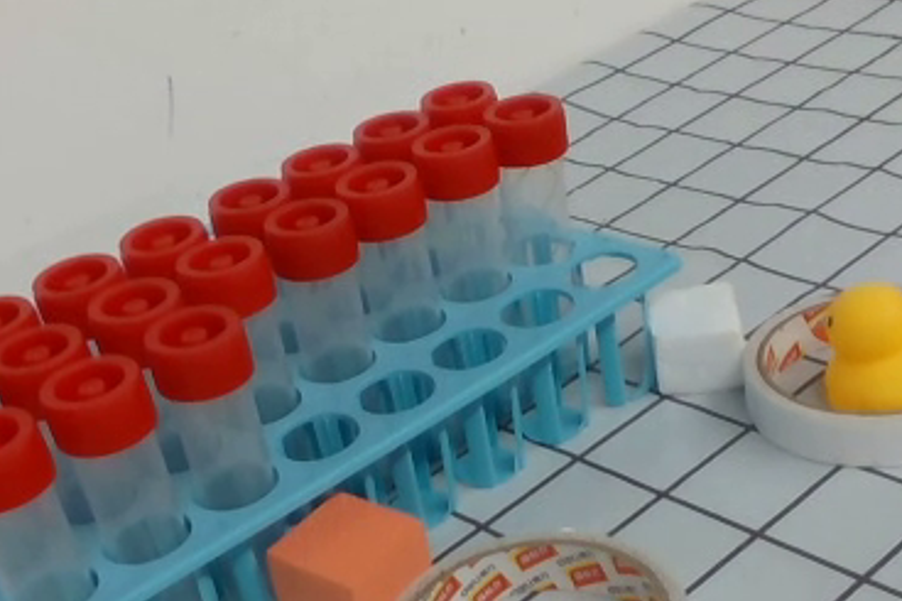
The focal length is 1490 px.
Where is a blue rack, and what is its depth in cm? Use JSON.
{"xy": [447, 408], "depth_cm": 47.9}
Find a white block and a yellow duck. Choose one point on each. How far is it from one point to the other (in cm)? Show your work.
White block: at (697, 329), depth ≈ 54.2 cm
Yellow duck: at (888, 366), depth ≈ 50.4 cm
Offset across the image ≈ 6.1 cm
Depth offset = 54.2 - 50.4 = 3.8 cm
Straight-line distance = √(offset across the image² + depth offset²) = √(6.1² + 3.8²) = 7.2 cm
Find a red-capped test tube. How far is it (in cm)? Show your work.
Position in the image: (381, 192)
Edges: (372, 162), (417, 337)
Size in pixels = √((417 - 372)² + (337 - 162)²) = 181 px
Physical size ≈ 6.1 cm
Distance from the camera = focal length × physical size / size in pixels = 1490 × 6.1 / 181 = 50.2 cm
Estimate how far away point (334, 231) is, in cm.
46.7
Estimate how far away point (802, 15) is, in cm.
87.8
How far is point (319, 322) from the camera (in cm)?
48.7
